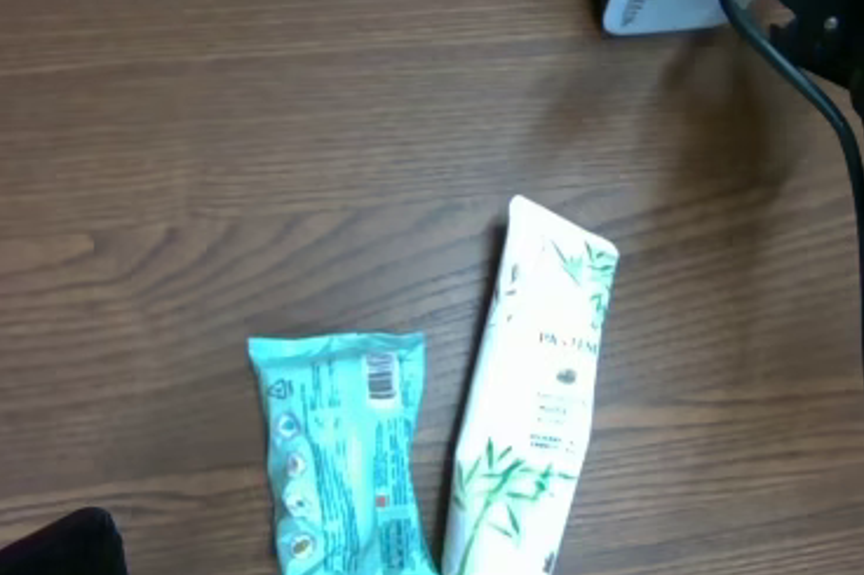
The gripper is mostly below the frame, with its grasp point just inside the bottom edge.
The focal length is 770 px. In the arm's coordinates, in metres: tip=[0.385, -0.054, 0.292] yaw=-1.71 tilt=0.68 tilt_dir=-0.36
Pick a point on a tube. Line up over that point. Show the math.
Tube: at (524, 425)
Going straight down, the gripper lands at: (402, 472)
Error right in the image ≈ 0.055 m
Error up in the image ≈ 0.023 m
Image right, in the arm's axes = (cos(yaw), sin(yaw)) = (cos(-1.71), sin(-1.71)) = (-0.139, -0.990)
Image up, in the arm's axes = (-sin(yaw), cos(yaw)) = (0.990, -0.139)
Move = error right × image right + error up × image up = 0.055 × (-0.139, -0.990) + 0.023 × (0.990, -0.139) = (0.015, -0.058) m
New position = tip + move = (0.385, -0.054) + (0.015, -0.058) = (0.400, -0.112) m
Length of the move = √(0.015² + (-0.058)²) = 0.060 m
Lined up before moving (within 0.02 m)? 0.060 ≥ 0.02, so no
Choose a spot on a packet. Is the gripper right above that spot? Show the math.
Packet: at (343, 379)
Going straight down, the gripper lands at: (402, 472)
Error right in the image ≈ -0.030 m
Error up in the image ≈ 0.044 m
Image right, in the arm's axes = (cos(yaw), sin(yaw)) = (cos(-1.71), sin(-1.71)) = (-0.139, -0.990)
Image up, in the arm's axes = (-sin(yaw), cos(yaw)) = (0.990, -0.139)
Move = error right × image right + error up × image up = -0.030 × (-0.139, -0.990) + 0.044 × (0.990, -0.139) = (0.048, 0.024) m
New position = tip + move = (0.385, -0.054) + (0.048, 0.024) = (0.433, -0.030) m
Length of the move = √(0.048² + 0.024²) = 0.054 m
Lined up (within 0.02 m)? 0.054 ≥ 0.02, so no
